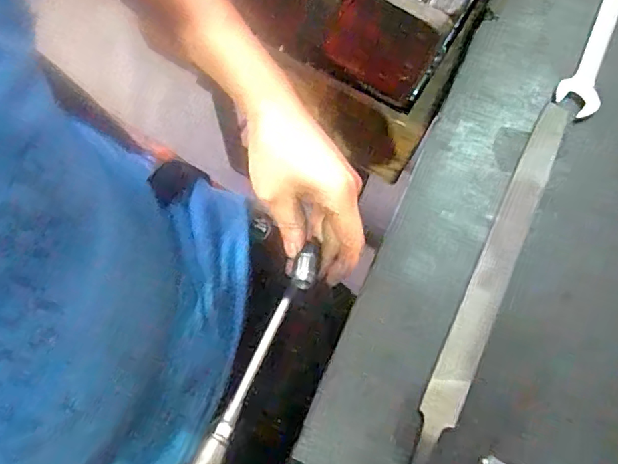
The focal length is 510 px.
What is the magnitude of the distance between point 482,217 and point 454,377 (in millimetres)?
112

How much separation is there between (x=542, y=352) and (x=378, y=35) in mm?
254

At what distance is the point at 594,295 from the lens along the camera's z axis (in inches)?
14.62

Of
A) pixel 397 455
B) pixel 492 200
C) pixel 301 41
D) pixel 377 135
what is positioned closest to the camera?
pixel 397 455

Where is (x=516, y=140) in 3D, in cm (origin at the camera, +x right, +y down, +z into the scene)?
(16.3, -7.3, 38.9)

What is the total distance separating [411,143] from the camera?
1.568 ft

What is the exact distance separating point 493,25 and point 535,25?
3.5cm

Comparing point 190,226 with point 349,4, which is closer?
point 349,4

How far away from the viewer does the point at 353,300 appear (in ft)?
1.19

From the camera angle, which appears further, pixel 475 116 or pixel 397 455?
pixel 475 116

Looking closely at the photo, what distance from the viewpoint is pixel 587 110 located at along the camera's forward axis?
391mm

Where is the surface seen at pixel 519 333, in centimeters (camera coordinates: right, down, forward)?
(14.6, 6.8, 36.3)

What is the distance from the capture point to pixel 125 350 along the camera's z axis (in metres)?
0.40

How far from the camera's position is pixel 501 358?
358mm

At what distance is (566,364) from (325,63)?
0.31m

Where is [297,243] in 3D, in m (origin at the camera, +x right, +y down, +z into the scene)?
(-0.007, 0.006, 0.370)

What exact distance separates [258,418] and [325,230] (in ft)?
0.42

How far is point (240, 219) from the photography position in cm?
49.2

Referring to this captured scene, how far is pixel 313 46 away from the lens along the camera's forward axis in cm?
44.3

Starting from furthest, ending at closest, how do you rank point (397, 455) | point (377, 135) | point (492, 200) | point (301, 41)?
point (377, 135), point (301, 41), point (492, 200), point (397, 455)

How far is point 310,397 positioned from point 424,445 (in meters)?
0.08

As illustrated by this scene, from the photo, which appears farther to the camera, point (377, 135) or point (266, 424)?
point (377, 135)

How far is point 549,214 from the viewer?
37.9 centimetres
